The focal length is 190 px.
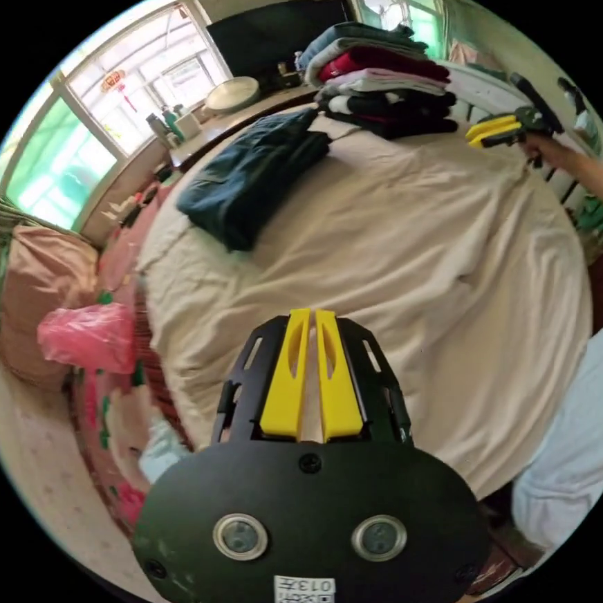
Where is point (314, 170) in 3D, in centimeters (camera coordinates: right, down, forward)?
(2.2, -25.1, 32.6)

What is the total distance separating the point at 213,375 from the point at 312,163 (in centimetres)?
38.2

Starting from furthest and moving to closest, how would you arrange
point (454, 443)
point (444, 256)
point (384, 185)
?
point (384, 185)
point (444, 256)
point (454, 443)

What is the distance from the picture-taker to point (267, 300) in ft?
0.77

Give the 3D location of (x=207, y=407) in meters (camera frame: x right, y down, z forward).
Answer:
(-0.113, 0.123, 0.195)

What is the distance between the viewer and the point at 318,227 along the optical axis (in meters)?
0.25

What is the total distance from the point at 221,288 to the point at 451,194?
394 mm

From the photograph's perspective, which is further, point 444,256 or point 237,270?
point 237,270

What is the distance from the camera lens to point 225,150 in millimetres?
326

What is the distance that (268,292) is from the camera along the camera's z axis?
239 millimetres

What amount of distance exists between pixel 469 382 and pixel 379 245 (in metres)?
0.19

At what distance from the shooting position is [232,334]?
0.23 meters

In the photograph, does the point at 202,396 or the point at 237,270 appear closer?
the point at 202,396

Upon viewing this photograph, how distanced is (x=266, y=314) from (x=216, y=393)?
11.5cm

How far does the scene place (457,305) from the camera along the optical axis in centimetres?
17.3

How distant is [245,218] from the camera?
262mm

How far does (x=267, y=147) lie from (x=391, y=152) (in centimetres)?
24.2

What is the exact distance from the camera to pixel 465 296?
174 mm

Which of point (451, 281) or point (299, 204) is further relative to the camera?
point (299, 204)

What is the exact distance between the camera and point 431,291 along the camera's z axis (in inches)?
7.04

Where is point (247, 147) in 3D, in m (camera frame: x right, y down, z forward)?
(-0.108, -0.296, 0.303)

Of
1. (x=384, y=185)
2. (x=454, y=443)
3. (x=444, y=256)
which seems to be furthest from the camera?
(x=384, y=185)

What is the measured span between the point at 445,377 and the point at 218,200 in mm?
363
